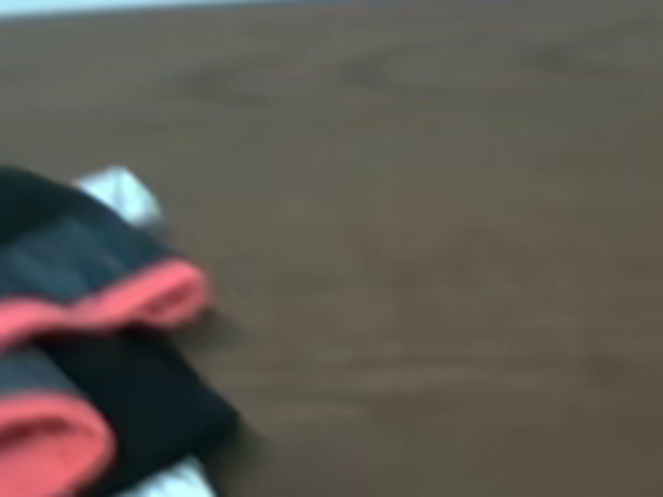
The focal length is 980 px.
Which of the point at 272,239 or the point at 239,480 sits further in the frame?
the point at 272,239

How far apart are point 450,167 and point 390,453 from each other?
7.06 inches

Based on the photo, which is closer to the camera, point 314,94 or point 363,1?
point 314,94

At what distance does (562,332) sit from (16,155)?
0.954 ft

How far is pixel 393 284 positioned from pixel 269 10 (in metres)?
0.27

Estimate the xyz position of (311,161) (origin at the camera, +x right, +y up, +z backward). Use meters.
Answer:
(-0.007, 0.043, -0.506)

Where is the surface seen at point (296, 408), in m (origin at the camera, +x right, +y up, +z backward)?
(-0.012, -0.061, -0.381)

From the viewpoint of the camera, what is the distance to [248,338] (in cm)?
41.3

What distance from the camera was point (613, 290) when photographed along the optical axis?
413 millimetres

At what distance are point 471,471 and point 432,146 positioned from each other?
0.21 meters

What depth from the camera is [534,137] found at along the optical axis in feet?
1.66

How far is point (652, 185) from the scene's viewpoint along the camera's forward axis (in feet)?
1.53

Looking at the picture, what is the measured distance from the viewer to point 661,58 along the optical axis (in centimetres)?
55.7

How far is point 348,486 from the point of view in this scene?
35.1cm

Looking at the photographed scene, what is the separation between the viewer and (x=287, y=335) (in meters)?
0.41

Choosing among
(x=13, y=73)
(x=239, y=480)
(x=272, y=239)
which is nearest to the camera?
(x=239, y=480)

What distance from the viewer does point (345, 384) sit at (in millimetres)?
388

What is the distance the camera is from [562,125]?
51.2 cm

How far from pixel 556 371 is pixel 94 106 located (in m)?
0.30

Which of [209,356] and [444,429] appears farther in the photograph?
[209,356]

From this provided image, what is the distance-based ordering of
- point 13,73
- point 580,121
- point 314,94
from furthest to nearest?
point 13,73 > point 314,94 > point 580,121

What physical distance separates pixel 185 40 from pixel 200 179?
140 millimetres

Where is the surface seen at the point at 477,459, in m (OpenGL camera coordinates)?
(0.053, -0.077, -0.353)
